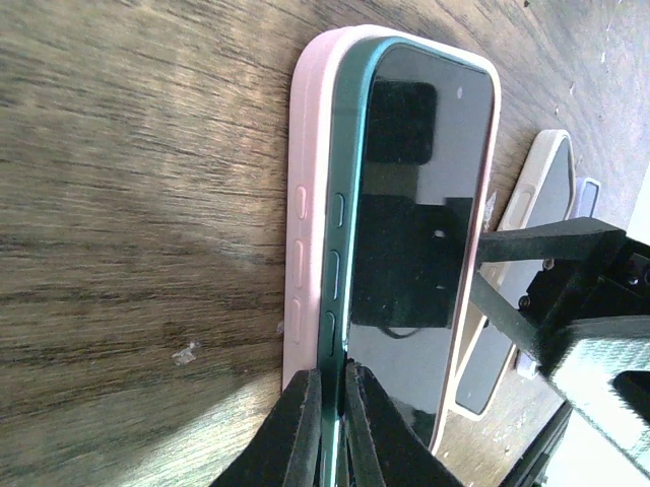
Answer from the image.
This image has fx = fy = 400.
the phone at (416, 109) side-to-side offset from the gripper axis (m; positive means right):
0.019
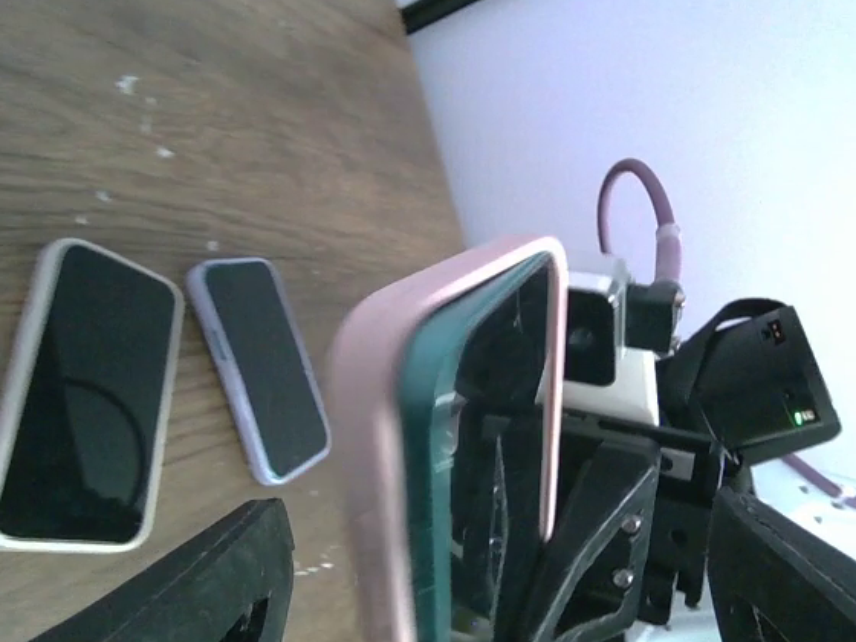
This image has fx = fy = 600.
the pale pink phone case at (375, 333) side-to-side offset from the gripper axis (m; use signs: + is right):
-0.017
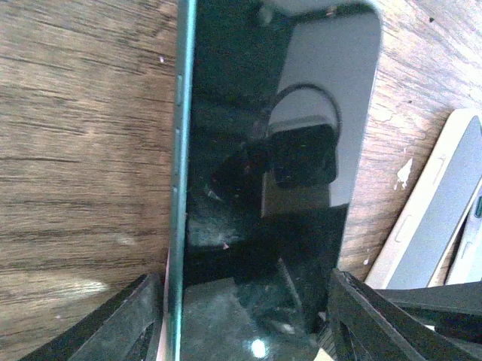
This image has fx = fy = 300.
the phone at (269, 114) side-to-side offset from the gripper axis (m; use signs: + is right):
0.007
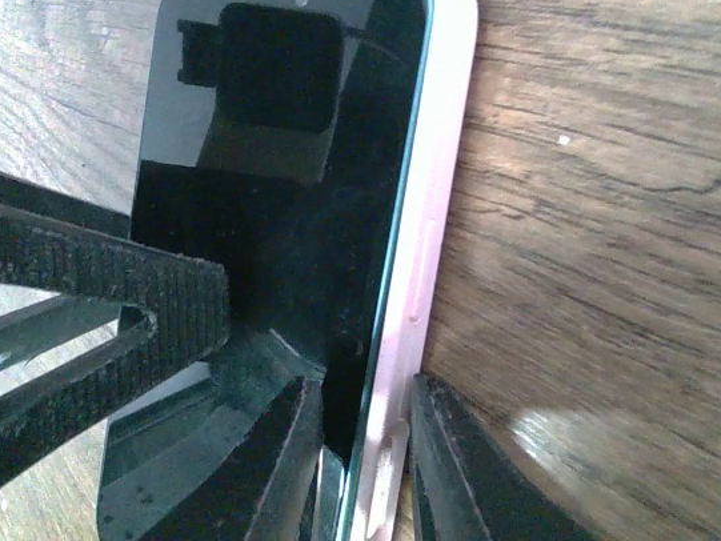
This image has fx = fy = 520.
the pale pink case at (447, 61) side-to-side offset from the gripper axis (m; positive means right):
0.013
